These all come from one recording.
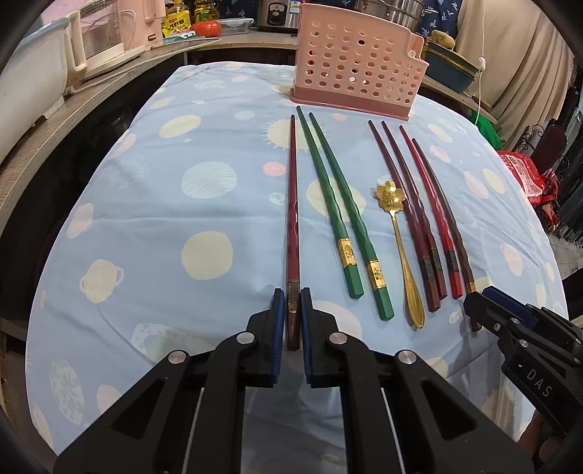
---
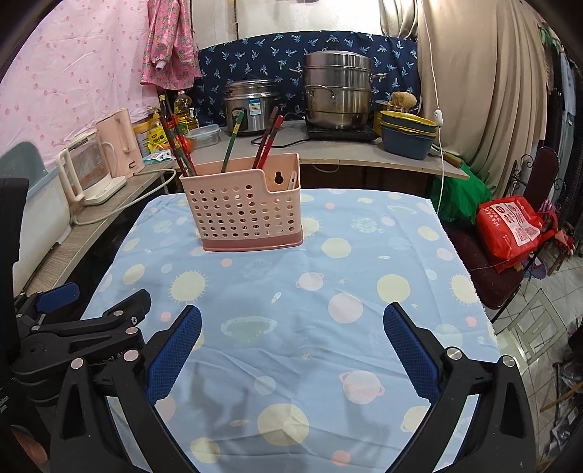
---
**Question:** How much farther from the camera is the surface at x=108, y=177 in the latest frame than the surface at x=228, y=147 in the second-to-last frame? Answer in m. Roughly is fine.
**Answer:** 0.32 meters

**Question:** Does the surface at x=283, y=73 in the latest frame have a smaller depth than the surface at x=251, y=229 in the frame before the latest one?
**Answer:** no

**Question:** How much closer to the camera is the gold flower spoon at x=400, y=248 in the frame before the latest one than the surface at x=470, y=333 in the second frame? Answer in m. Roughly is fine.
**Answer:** 0.07 meters

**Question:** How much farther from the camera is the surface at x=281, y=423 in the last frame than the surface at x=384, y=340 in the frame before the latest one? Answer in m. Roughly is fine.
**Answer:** 0.06 meters

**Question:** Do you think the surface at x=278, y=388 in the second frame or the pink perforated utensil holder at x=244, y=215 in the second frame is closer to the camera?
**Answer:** the surface at x=278, y=388 in the second frame

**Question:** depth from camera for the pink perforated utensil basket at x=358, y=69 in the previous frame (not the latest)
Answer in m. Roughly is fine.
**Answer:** 0.22 meters

